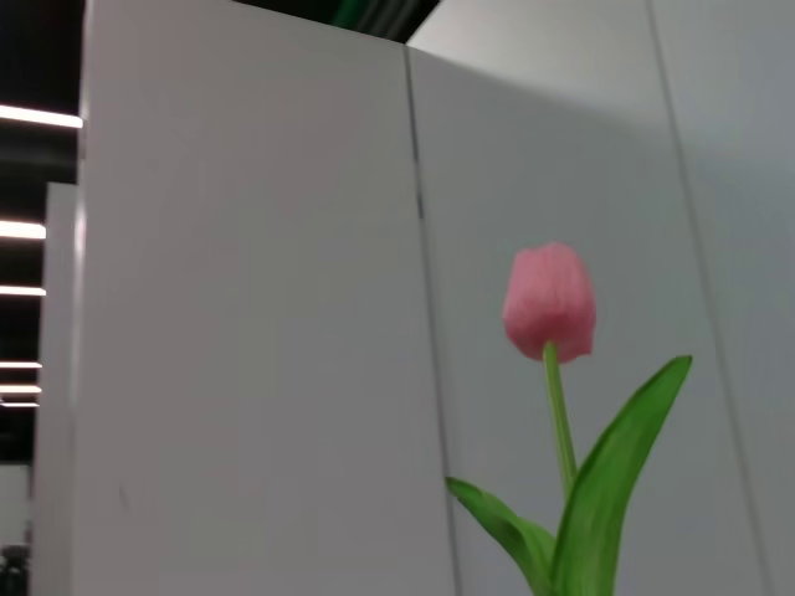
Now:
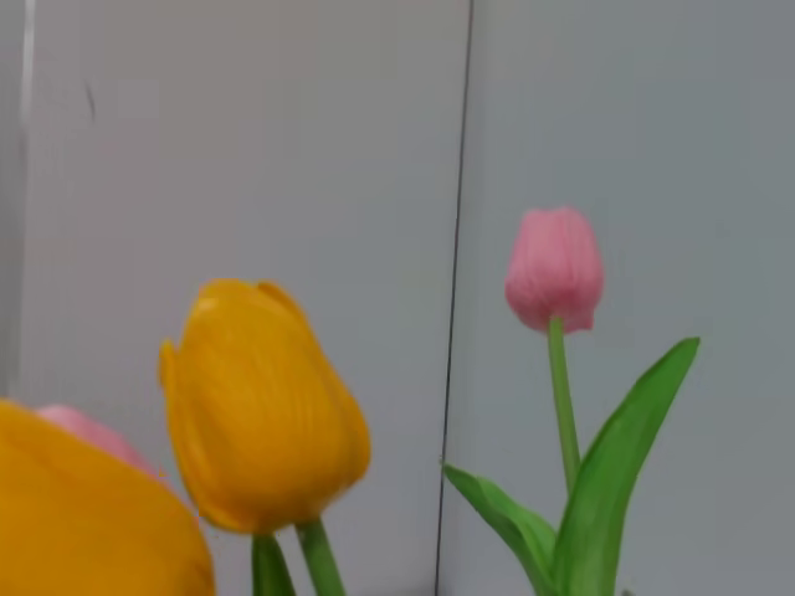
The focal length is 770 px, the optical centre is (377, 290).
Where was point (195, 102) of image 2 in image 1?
[200, 480]
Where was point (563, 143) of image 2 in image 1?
[525, 455]
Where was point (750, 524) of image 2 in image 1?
out of view
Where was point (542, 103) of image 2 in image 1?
[500, 422]
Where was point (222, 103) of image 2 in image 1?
[224, 476]
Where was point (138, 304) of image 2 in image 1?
out of view
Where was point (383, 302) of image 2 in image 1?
out of view
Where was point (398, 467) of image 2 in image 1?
out of view
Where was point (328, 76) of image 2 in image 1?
[312, 433]
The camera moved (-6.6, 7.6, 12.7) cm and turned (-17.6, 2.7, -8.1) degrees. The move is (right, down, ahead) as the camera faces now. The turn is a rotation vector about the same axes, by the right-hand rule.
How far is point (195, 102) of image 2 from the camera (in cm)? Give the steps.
Same point in image 1: (200, 480)
Lens distortion: small
Corrected for the turn = (200, 480) rotated by (17.6, -2.7, 8.1) degrees = (157, 212)
Disparity in y = 212 - 102 = 110 px
Pixels from centre = 212 - 290 = -78 px
Depth = (focal length * move down - pixels from centre * move ahead) / disparity = (770 * 7.6 - (-78) * 12.7) / 110 = (5852 - (-990.6)) / 110 = 6842.6 / 110 = 62.2 cm
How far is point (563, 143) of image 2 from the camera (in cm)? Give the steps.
Same point in image 1: (525, 455)
Lens distortion: small
Corrected for the turn = (525, 455) rotated by (17.6, -2.7, 8.1) degrees = (477, 232)
Disparity in y = 232 - 143 = 89 px
Pixels from centre = 232 - 290 = -58 px
Depth = (focal length * move down - pixels from centre * move ahead) / disparity = (770 * 7.6 - (-58) * 12.7) / 89 = (5852 - (-736.6)) / 89 = 6588.6 / 89 = 74.0 cm
